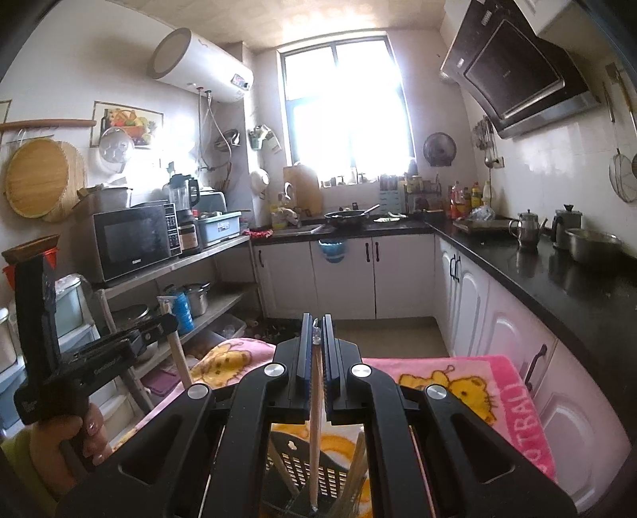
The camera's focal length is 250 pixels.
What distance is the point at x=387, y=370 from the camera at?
About 0.51 m.
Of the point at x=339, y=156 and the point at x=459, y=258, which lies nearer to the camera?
The point at x=459, y=258 is the nearer one.
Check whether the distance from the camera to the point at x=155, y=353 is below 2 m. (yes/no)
yes
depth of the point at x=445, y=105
I'd say 1.57 m.
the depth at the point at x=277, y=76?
Approximately 1.87 m.
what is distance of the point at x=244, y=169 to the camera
Its depth is about 1.86 m.
